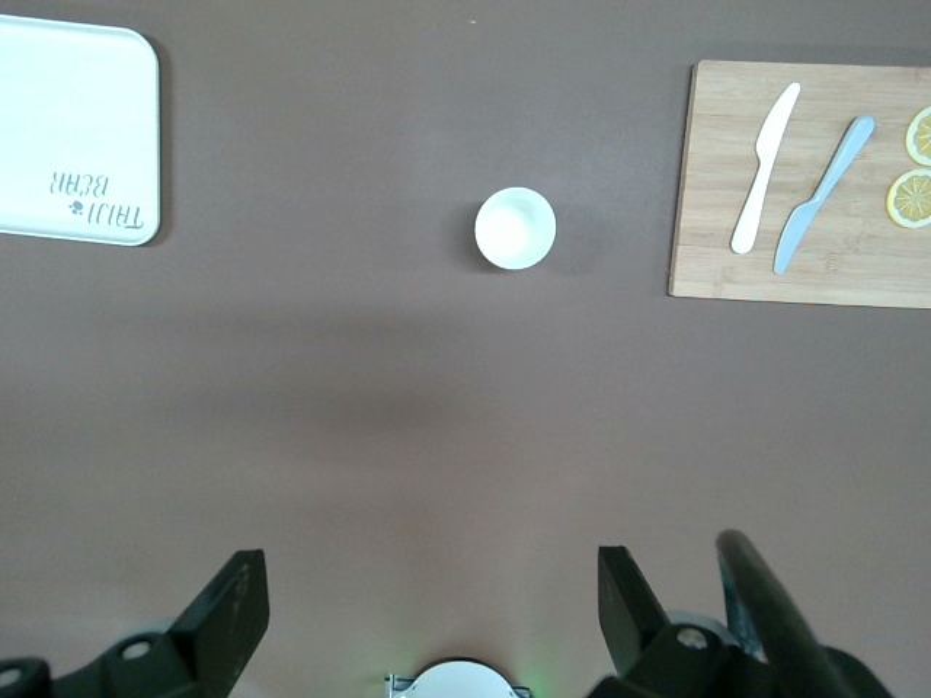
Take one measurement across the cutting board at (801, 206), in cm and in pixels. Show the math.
True size ≈ 23.7 cm
Opposite edges: (799, 301), (806, 64)
Apparent size = √((806 - 799)² + (301 - 64)²) = 237 px
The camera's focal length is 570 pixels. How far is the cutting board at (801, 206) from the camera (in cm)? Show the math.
Depth = focal length × true size / apparent size = 570 × 23.7 / 237 = 57.0 cm
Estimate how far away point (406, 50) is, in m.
0.575
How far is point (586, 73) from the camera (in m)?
0.575
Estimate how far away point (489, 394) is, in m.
0.645
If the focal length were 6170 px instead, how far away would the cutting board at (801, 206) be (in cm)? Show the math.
Depth = focal length × true size / apparent size = 6170 × 23.7 / 237 = 617.0 cm
